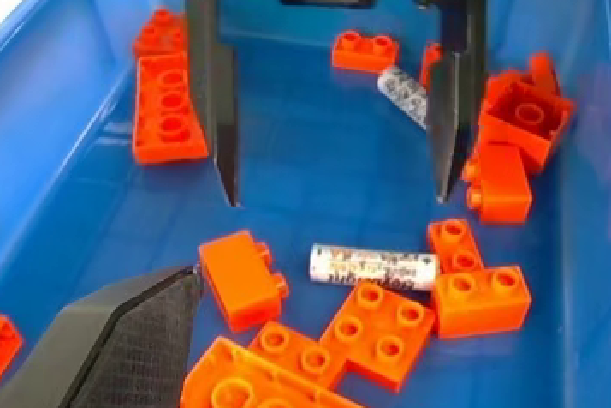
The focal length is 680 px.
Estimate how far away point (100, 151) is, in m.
0.282
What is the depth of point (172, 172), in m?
0.276
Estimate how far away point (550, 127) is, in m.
0.278
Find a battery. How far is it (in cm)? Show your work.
Pixel: (334, 264)
Edge pixels: (310, 263), (437, 274)
Size in pixels = sqrt((437 - 310)**2 + (274 - 263)**2) = 127 px
Physical size ~ 4.5 cm
Depth = focal length * physical size / size in pixels = 680 * 4.5 / 127 = 24.1 cm
